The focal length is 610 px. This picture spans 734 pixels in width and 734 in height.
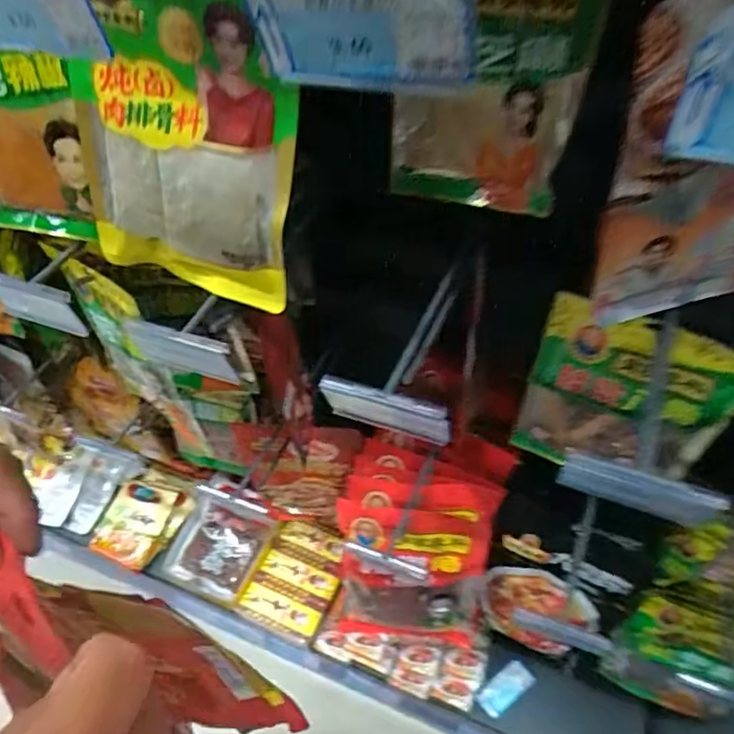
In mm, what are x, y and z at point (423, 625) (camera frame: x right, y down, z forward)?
(68, 311, 723)

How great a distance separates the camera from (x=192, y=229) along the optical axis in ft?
1.418

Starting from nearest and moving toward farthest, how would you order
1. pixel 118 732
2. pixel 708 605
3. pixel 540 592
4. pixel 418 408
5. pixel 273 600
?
pixel 118 732, pixel 418 408, pixel 708 605, pixel 540 592, pixel 273 600

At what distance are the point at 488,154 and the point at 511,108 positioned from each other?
3.9 cm

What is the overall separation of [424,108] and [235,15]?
0.148 metres

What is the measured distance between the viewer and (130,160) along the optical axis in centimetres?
42.1

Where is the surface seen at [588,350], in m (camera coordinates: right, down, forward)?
(0.182, -0.012, 0.515)

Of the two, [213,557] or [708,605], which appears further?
[213,557]

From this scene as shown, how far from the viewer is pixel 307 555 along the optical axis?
0.940 meters

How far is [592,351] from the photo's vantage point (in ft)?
1.683

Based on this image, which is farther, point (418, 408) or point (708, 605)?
point (708, 605)

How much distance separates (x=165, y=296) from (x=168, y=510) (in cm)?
49.9

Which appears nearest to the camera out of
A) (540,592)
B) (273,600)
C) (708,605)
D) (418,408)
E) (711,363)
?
(418,408)

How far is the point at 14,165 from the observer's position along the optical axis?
47.8 centimetres

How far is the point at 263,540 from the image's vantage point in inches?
37.76

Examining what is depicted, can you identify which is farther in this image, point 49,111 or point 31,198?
point 31,198

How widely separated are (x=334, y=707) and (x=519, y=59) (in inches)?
38.25

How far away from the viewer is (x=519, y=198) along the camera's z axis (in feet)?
1.525

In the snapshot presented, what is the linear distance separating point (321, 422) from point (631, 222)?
407 mm

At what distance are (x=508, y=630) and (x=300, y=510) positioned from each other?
31.9 cm

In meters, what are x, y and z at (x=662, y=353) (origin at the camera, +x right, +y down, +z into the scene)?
(0.224, -0.009, 0.477)

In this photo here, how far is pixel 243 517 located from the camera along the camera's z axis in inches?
38.65

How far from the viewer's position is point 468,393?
651 mm
